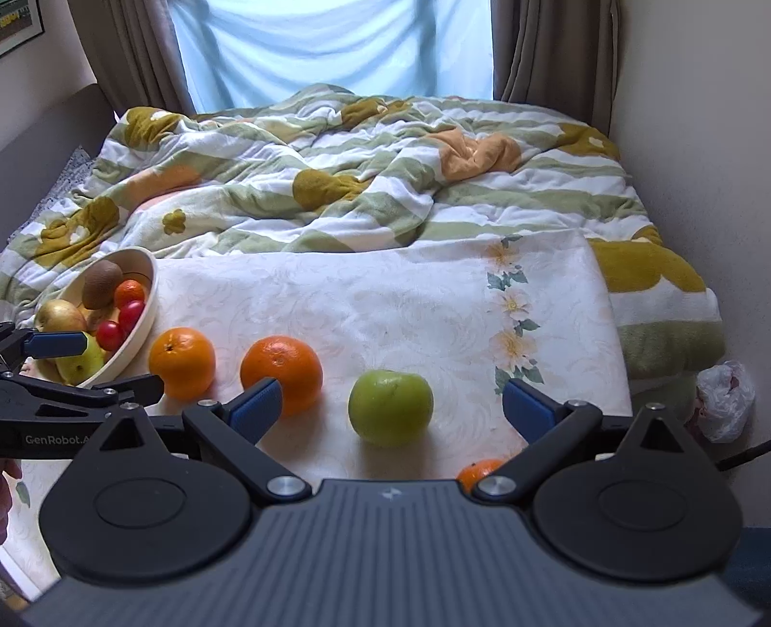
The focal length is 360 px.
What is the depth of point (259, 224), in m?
0.693
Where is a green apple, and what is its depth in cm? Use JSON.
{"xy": [391, 406], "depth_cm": 19.6}
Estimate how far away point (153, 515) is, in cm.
4.1
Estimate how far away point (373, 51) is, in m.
1.161
